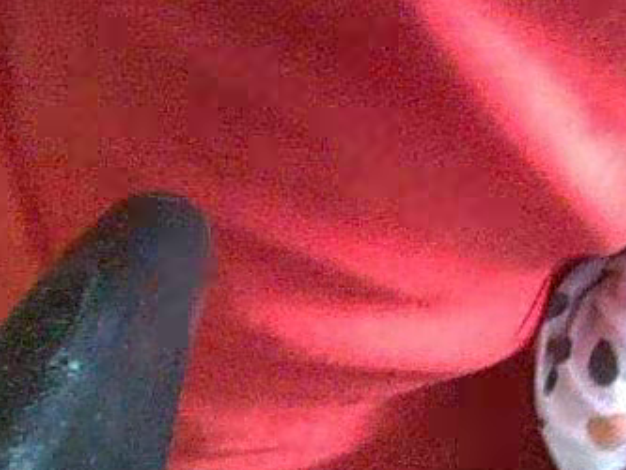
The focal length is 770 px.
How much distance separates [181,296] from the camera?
91 mm

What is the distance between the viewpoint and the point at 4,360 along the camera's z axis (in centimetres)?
6.8

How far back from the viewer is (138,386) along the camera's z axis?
77mm

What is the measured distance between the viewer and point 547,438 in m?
0.380

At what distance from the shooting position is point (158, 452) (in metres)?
0.085

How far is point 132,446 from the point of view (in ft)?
0.250

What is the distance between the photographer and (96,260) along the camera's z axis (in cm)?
8.0

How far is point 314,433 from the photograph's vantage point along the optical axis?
1.144 ft

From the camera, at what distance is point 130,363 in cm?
7.5

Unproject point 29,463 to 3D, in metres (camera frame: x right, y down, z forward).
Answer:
(-0.022, 0.017, 0.062)
